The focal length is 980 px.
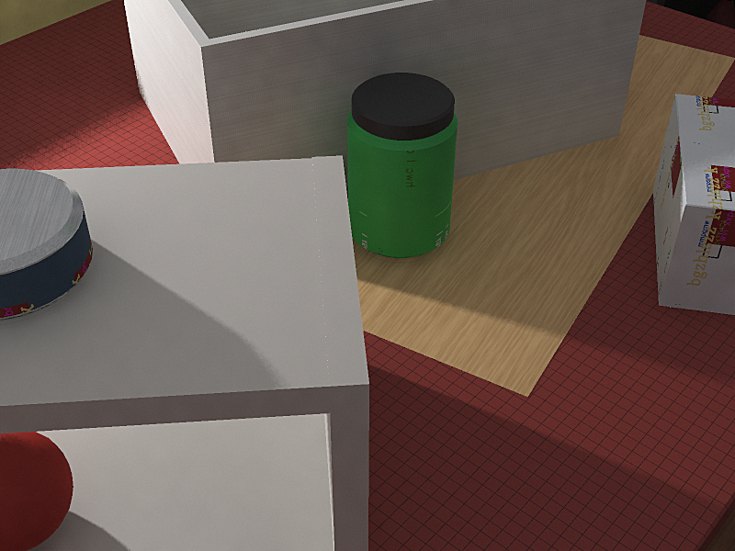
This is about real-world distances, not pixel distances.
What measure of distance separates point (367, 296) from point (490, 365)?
0.11m

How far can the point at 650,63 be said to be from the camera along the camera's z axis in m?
1.00

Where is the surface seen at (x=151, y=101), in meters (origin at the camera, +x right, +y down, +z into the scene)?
(-0.201, -0.162, 0.905)

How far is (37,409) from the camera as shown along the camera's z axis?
0.43 metres

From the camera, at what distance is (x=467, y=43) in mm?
758

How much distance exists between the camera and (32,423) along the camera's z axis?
0.43 meters

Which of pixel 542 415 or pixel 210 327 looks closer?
pixel 210 327

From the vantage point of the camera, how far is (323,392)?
0.43m

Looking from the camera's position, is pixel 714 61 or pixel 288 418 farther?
pixel 714 61

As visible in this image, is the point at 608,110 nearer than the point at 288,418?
No

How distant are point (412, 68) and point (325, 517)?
1.182ft

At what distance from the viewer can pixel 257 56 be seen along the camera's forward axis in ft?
2.25

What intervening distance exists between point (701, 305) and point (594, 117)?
230mm

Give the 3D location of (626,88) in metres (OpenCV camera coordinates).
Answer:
(0.229, -0.165, 0.863)

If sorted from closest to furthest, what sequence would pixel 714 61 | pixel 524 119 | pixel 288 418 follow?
pixel 288 418 < pixel 524 119 < pixel 714 61

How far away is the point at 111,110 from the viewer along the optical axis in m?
0.93

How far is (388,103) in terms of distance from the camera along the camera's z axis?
0.70m

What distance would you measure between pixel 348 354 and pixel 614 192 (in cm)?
45.1

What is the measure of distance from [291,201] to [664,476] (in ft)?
0.94

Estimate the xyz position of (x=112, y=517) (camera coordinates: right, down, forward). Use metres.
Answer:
(-0.145, 0.138, 0.554)

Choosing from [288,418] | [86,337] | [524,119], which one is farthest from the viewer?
[524,119]

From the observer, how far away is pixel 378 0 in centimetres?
99.6

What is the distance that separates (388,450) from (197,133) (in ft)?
0.98
